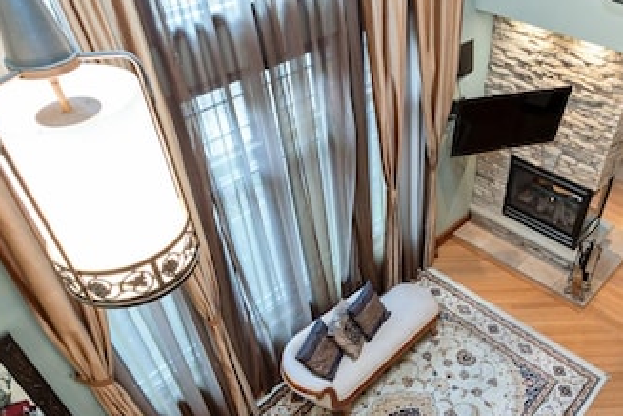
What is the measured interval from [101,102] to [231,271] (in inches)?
90.3

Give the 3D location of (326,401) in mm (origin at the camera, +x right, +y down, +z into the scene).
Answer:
(110, 1246, 3535)

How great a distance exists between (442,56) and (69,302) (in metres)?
2.60

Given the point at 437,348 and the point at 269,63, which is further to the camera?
the point at 437,348

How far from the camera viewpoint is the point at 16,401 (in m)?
2.78

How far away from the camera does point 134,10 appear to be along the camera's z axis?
2293 mm

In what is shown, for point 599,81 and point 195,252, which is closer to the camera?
point 195,252

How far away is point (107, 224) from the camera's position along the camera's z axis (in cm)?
104

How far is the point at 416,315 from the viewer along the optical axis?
390 cm

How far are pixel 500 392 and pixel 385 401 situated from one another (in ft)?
2.71

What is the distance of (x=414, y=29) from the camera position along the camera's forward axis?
3470mm

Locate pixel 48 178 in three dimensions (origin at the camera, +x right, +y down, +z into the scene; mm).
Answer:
(-407, -43, 971)

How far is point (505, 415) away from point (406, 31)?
2.61 meters

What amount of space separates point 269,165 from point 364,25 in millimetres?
925

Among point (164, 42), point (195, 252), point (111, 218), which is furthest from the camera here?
point (164, 42)

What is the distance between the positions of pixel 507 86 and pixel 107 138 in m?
4.00

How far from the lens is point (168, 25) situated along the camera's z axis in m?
2.51

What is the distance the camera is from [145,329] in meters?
3.08

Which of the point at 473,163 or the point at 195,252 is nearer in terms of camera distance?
the point at 195,252

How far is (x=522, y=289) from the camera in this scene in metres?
4.51

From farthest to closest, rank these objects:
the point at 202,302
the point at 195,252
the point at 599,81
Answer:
the point at 599,81
the point at 202,302
the point at 195,252

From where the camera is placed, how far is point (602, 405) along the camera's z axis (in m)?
3.57

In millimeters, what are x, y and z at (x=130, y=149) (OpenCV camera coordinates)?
(-290, -93, 992)
